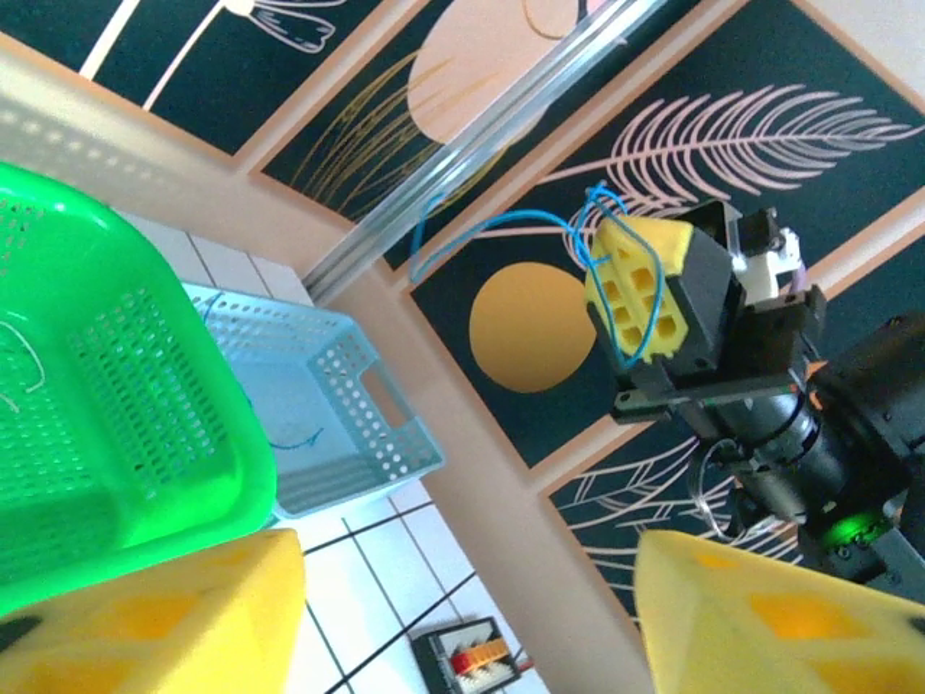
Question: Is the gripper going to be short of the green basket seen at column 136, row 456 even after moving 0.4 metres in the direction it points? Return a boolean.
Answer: false

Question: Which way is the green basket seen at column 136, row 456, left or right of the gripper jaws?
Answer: left

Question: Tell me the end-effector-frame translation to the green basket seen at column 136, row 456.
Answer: left by 0.217 metres; down by 0.158 metres; forward by 0.236 metres

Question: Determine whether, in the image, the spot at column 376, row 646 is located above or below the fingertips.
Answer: below

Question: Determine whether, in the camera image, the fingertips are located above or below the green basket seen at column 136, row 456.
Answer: below

